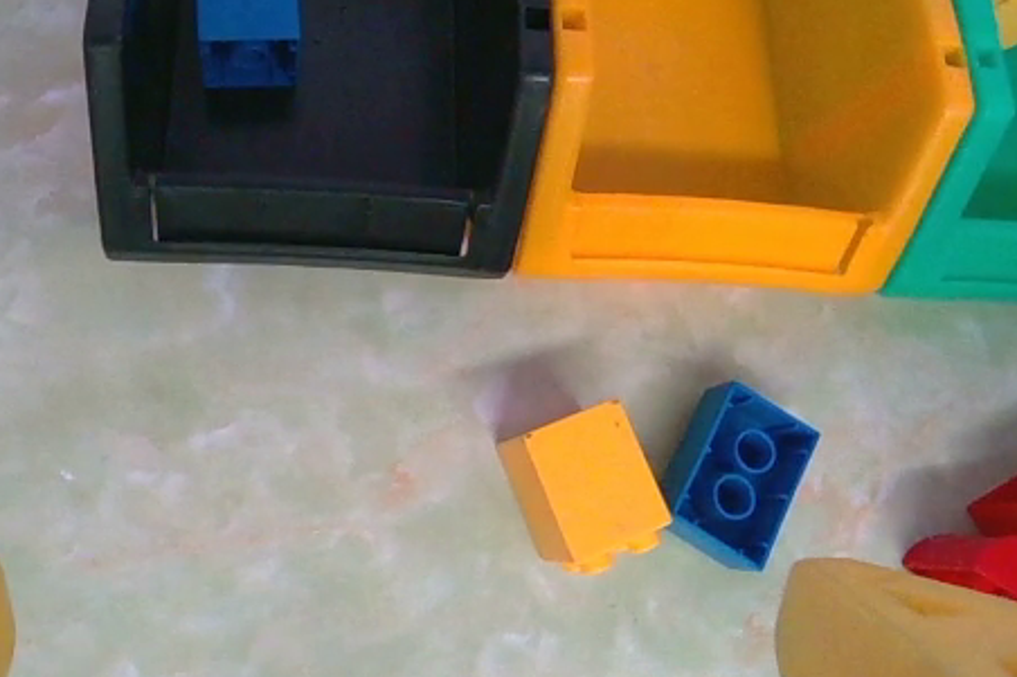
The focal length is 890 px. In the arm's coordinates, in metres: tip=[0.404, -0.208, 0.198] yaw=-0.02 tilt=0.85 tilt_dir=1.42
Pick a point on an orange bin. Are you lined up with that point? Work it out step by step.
Orange bin: pixel (721, 237)
Going straight down, the gripper lands at: (303, 561)
Offset right in the image ≈ 0.120 m
Offset up in the image ≈ 0.094 m
Image right, in the arm's axes = (cos(yaw), sin(yaw)) = (cos(-0.02), sin(-0.02)) = (1.000, -0.020)
Image up, in the arm's axes = (-sin(yaw), cos(yaw)) = (0.020, 1.000)
Move = offset right * image right + offset up * image up = 0.120 * (1.000, -0.020) + 0.094 * (0.020, 1.000) = (0.122, 0.092) m
New position = tip + move = (0.404, -0.208) + (0.122, 0.092) = (0.526, -0.116) m
Length of the move = sqrt(0.122^2 + 0.092^2) = 0.153 m
Lined up (within 0.02 m)? 0.153 >= 0.02, so no
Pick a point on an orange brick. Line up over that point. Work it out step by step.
Orange brick: pixel (586, 486)
Going straight down, the gripper lands at: (303, 561)
Offset right in the image ≈ 0.077 m
Offset up in the image ≈ 0.021 m
Image right, in the arm's axes = (cos(yaw), sin(yaw)) = (cos(-0.02), sin(-0.02)) = (1.000, -0.020)
Image up, in the arm's axes = (-sin(yaw), cos(yaw)) = (0.020, 1.000)
Move = offset right * image right + offset up * image up = 0.077 * (1.000, -0.020) + 0.021 * (0.020, 1.000) = (0.077, 0.019) m
New position = tip + move = (0.404, -0.208) + (0.077, 0.019) = (0.481, -0.189) m
Length of the move = sqrt(0.077^2 + 0.019^2) = 0.079 m
Lined up already (within 0.02 m)? 0.079 >= 0.02, so no
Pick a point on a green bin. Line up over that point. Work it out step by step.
Green bin: pixel (991, 248)
Going straight down, the gripper lands at: (303, 561)
Offset right in the image ≈ 0.209 m
Offset up in the image ≈ 0.095 m
Image right, in the arm's axes = (cos(yaw), sin(yaw)) = (cos(-0.02), sin(-0.02)) = (1.000, -0.020)
Image up, in the arm's axes = (-sin(yaw), cos(yaw)) = (0.020, 1.000)
Move = offset right * image right + offset up * image up = 0.209 * (1.000, -0.020) + 0.095 * (0.020, 1.000) = (0.211, 0.091) m
New position = tip + move = (0.404, -0.208) + (0.211, 0.091) = (0.615, -0.117) m
Length of the move = sqrt(0.211^2 + 0.091^2) = 0.230 m
Lined up already (within 0.02 m)? 0.230 >= 0.02, so no
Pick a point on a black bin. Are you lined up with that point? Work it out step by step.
Black bin: pixel (124, 1)
Going straight down, the gripper lands at: (303, 561)
Offset right in the image ≈ -0.056 m
Offset up in the image ≈ 0.132 m
Image right, in the arm's axes = (cos(yaw), sin(yaw)) = (cos(-0.02), sin(-0.02)) = (1.000, -0.020)
Image up, in the arm's axes = (-sin(yaw), cos(yaw)) = (0.020, 1.000)
Move = offset right * image right + offset up * image up = -0.056 * (1.000, -0.020) + 0.132 * (0.020, 1.000) = (-0.053, 0.133) m
New position = tip + move = (0.404, -0.208) + (-0.053, 0.133) = (0.351, -0.075) m
Length of the move = sqrt((-0.053)^2 + 0.133^2) = 0.143 m
Lined up (within 0.02 m)? 0.143 >= 0.02, so no
